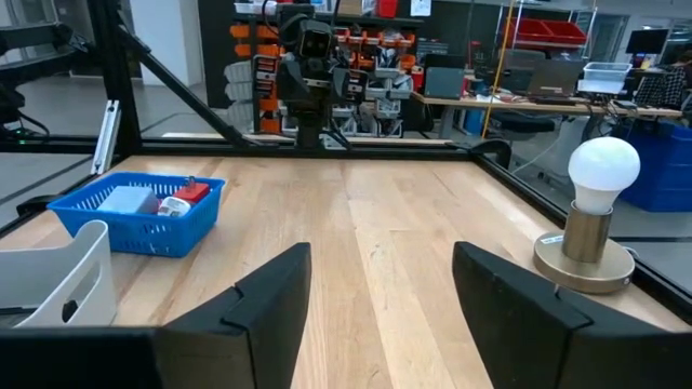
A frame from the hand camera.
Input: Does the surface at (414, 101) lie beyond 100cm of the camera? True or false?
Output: True.
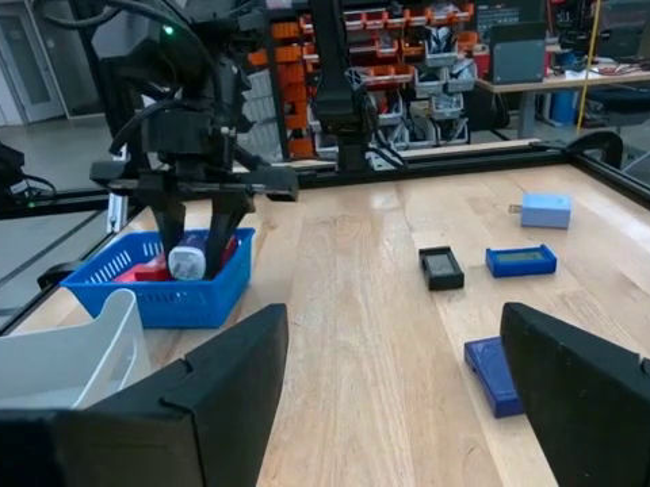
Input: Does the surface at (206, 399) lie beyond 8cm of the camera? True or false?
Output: False.
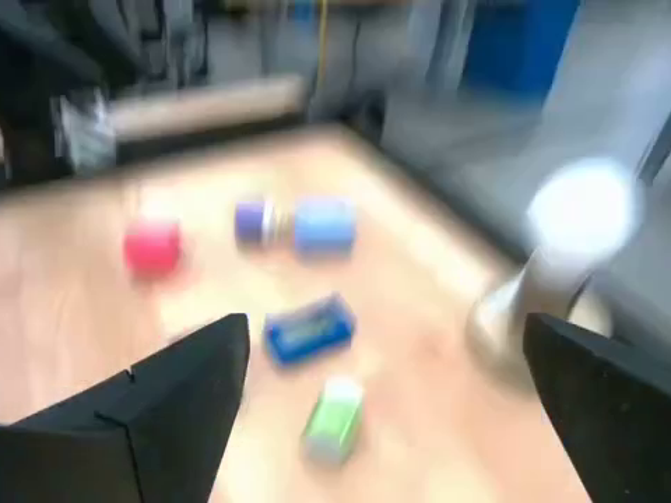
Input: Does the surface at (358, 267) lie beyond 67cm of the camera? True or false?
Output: False.
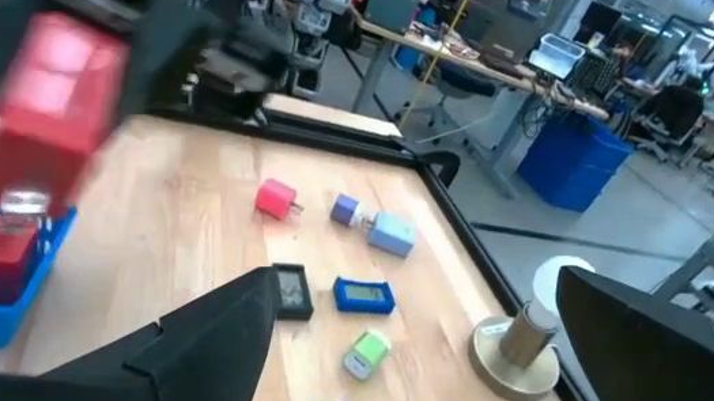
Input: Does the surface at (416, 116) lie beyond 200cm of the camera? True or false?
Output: True.
